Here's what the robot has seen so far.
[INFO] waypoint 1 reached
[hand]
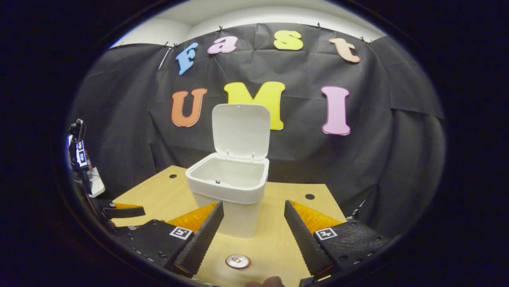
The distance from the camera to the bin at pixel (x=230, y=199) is twenty-five centimetres.
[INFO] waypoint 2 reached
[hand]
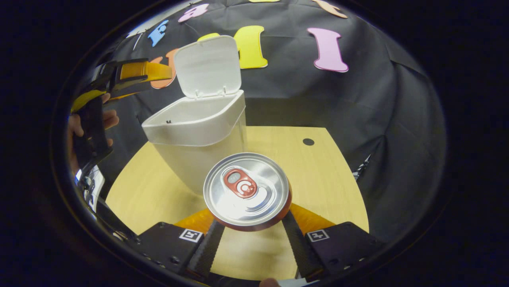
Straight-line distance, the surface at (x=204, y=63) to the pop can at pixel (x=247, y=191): thirty-four centimetres.
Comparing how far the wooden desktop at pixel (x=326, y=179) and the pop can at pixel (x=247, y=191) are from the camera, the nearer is the pop can.
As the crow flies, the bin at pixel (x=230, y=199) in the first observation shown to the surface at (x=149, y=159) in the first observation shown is one hundred six centimetres.
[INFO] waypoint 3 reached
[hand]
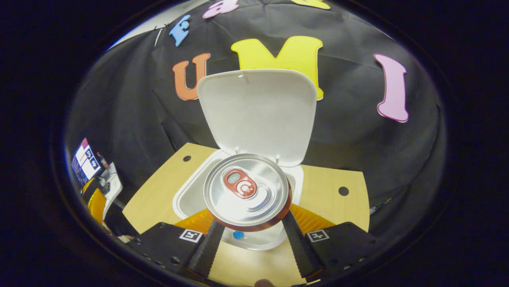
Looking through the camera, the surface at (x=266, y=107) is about seventeen centimetres away.
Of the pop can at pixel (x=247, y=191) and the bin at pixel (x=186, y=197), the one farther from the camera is the bin.
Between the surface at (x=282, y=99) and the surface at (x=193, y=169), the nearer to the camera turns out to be the surface at (x=282, y=99).
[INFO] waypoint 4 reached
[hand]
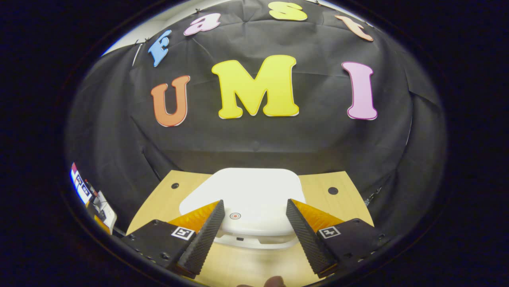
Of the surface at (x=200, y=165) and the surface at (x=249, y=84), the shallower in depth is the surface at (x=249, y=84).
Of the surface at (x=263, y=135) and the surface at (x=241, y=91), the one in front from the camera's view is the surface at (x=241, y=91).
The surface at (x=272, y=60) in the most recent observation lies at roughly thirty-nine centimetres from the camera.
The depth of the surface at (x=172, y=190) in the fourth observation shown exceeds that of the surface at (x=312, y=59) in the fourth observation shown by twenty centimetres.
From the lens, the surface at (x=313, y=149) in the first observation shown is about sixty-three centimetres away.
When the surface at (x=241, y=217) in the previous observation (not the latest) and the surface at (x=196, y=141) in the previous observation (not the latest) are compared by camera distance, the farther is the surface at (x=196, y=141) in the previous observation (not the latest).
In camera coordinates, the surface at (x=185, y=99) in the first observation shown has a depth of seventy-one centimetres.
